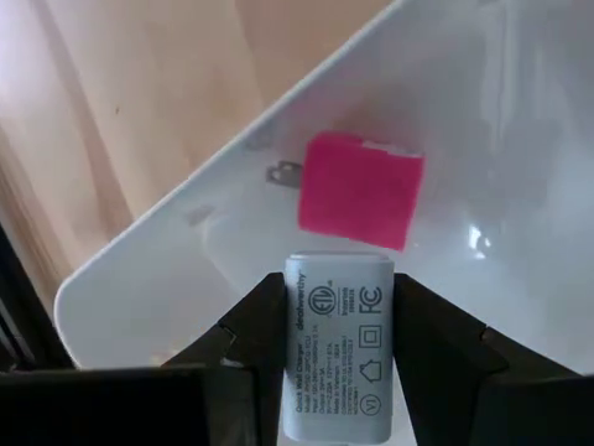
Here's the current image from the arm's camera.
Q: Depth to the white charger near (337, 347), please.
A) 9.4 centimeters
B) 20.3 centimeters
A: A
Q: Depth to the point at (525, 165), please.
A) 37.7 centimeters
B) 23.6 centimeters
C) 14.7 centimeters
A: C
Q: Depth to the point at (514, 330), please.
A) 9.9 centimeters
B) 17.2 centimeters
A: B
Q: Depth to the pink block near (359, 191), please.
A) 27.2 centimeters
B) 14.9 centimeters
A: B
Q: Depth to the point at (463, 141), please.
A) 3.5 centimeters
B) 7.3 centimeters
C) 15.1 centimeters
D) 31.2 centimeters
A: C
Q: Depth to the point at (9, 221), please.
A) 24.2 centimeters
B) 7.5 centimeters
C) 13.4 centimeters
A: A
